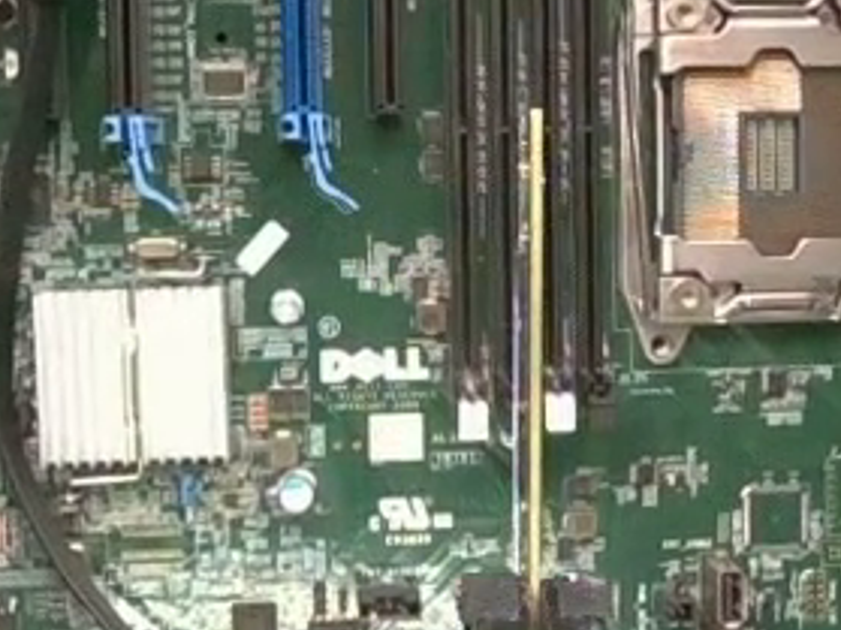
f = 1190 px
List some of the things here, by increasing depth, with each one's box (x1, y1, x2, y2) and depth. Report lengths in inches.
- white heatsink: [30, 289, 139, 470]; 11.0 in
- white heatsink: [133, 283, 229, 464]; 11.1 in

